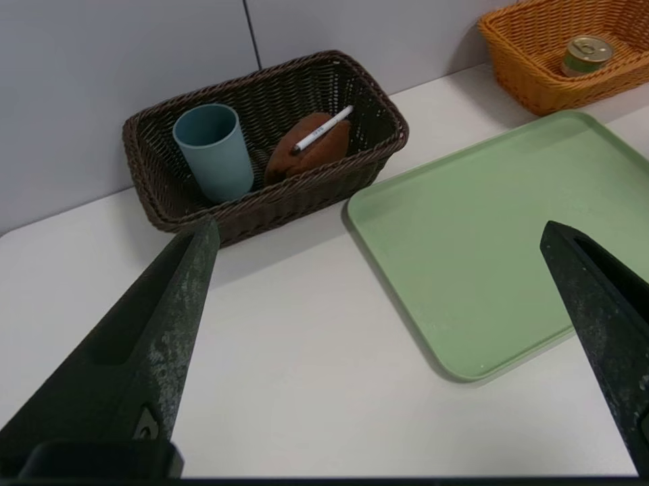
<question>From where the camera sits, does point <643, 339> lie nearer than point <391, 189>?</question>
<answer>Yes.</answer>
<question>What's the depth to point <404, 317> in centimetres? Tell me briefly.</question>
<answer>Maybe 46.0 cm.</answer>
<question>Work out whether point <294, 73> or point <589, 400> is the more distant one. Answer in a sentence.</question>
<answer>Point <294, 73> is the farther one.</answer>
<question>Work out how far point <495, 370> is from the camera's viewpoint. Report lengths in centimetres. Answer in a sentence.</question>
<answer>It's roughly 41.1 cm from the lens.</answer>
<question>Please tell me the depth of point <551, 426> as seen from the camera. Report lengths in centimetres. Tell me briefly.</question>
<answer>About 38.3 cm from the camera.</answer>
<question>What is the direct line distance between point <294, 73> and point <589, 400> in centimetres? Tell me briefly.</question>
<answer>About 49.4 cm.</answer>
